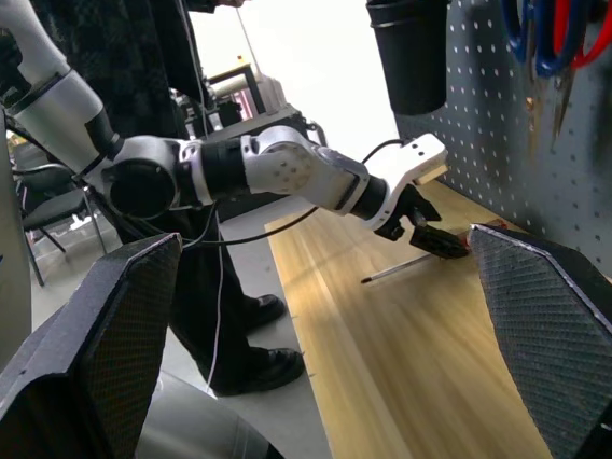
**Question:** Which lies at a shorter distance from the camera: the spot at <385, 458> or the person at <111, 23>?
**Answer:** spot at <385, 458>

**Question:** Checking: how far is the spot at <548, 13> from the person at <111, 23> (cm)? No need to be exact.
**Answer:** 75

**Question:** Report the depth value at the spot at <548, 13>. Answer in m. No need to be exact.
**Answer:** 0.29

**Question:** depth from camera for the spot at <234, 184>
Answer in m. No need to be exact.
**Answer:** 0.41

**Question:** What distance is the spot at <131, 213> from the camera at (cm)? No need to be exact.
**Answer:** 38

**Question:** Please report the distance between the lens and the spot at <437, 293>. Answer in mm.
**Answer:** 452

